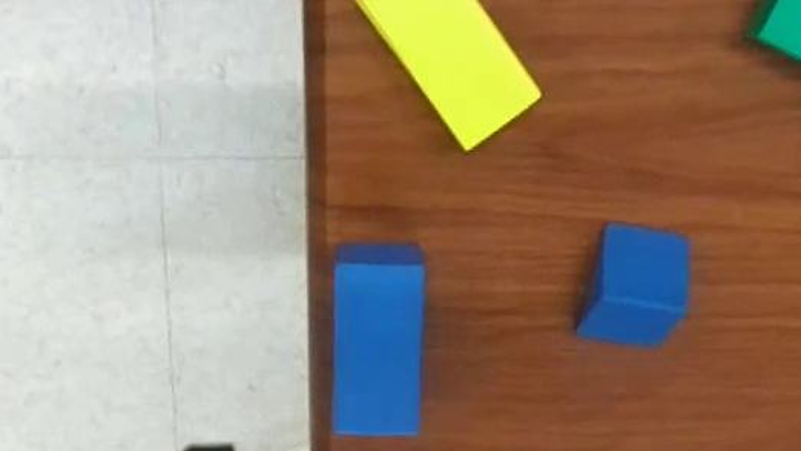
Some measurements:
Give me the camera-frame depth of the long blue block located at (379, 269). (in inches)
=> 13.8 inches
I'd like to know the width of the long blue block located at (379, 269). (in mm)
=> 27 millimeters
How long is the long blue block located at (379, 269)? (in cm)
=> 6.2 centimeters
